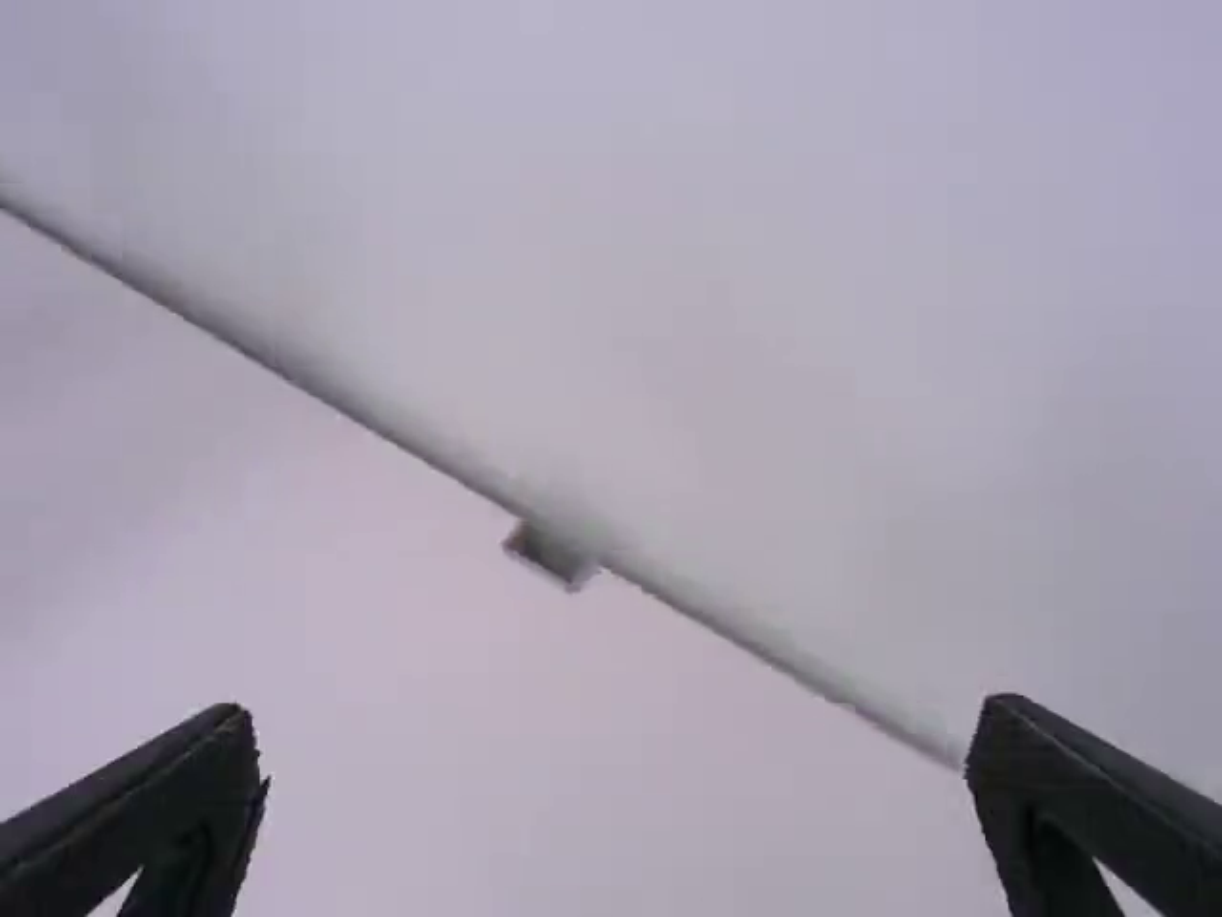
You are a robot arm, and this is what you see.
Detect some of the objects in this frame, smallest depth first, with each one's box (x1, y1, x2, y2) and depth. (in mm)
white panel: [0, 0, 1222, 793], 343 mm
white panel: [0, 222, 1004, 917], 440 mm

